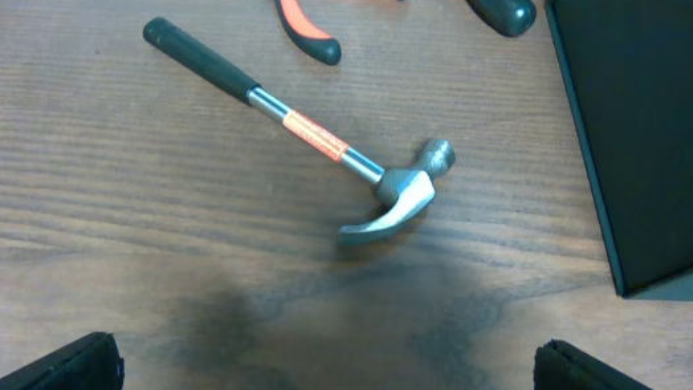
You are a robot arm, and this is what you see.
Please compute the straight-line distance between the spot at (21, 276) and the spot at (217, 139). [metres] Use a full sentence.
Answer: The spot at (21, 276) and the spot at (217, 139) sit about 0.104m from each other.
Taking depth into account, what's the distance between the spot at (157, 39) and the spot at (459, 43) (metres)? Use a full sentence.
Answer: distance from the spot at (157, 39) to the spot at (459, 43) is roughly 0.168m
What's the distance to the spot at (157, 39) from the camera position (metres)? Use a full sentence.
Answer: Seen from the camera, the spot at (157, 39) lies at a depth of 0.234m.
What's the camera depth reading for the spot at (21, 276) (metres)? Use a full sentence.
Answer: From where the picture was taken, the spot at (21, 276) is about 0.177m away.
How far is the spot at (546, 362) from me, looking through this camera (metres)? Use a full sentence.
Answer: Seen from the camera, the spot at (546, 362) lies at a depth of 0.092m.
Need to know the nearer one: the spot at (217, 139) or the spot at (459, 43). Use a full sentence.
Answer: Between the spot at (459, 43) and the spot at (217, 139), the nearer to the camera turns out to be the spot at (217, 139).
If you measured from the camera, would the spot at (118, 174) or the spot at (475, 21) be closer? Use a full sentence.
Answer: Of the spot at (118, 174) and the spot at (475, 21), the camera is closer to the spot at (118, 174).
